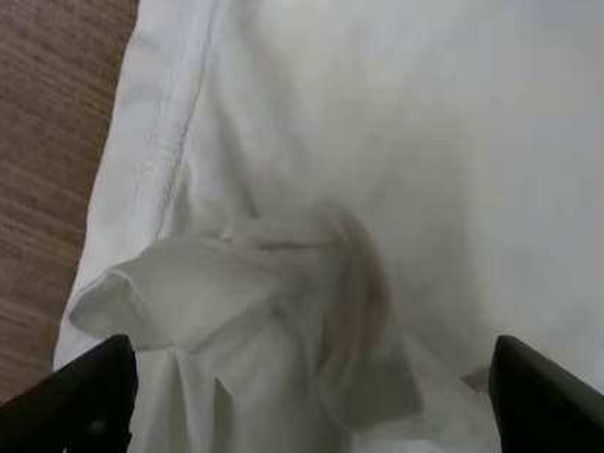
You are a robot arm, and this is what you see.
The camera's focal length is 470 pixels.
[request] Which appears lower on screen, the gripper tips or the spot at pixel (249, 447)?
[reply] the spot at pixel (249, 447)
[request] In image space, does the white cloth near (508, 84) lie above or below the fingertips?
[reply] above
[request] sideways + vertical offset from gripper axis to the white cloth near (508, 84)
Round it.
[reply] right by 6 centimeters and up by 4 centimeters
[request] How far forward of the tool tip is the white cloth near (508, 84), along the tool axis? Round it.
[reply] 8 centimeters
